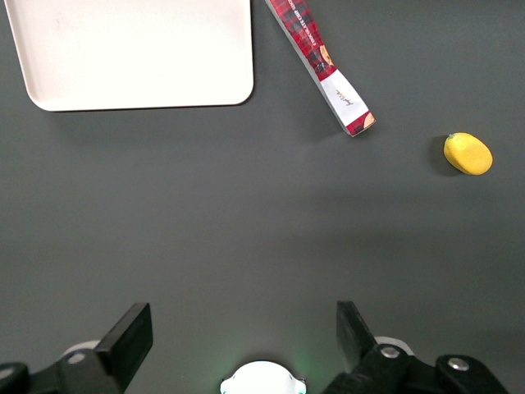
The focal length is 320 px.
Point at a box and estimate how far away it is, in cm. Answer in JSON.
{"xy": [321, 66], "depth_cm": 47.9}
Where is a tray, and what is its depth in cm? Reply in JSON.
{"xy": [132, 49], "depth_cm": 50.9}
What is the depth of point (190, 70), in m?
0.519
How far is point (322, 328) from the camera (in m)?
0.649
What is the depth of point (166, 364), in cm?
68.7
